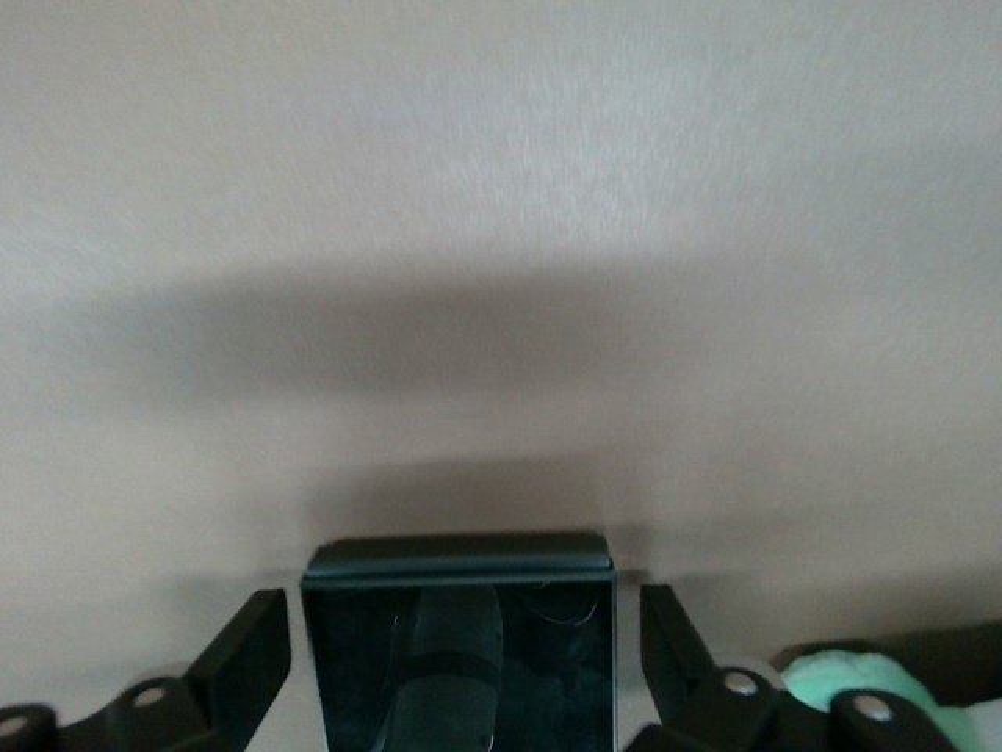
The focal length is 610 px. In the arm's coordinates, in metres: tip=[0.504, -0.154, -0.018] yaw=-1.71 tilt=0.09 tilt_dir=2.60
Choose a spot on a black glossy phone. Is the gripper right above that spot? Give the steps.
Black glossy phone: pixel (517, 627)
Where the gripper would land: (465, 599)
Error right in the image ≈ 0.014 m
Error up in the image ≈ 0.005 m (as if seen from straight overhead; perspective puts the point's pixel below the landing spot)
Image right, in the arm's axes = (cos(yaw), sin(yaw)) = (cos(-1.71), sin(-1.71)) = (-0.139, -0.990)
Image up, in the arm's axes = (-sin(yaw), cos(yaw)) = (0.990, -0.139)
Move = error right × image right + error up × image up = 0.014 × (-0.139, -0.990) + 0.005 × (0.990, -0.139) = (0.003, -0.015) m
Goal = tip + move = (0.504, -0.154) + (0.003, -0.015) = (0.507, -0.169) m
Distance to move = √(0.003² + (-0.015)²) = 0.015 m
Lined up (within 0.02 m)? 0.015 < 0.02, so yes
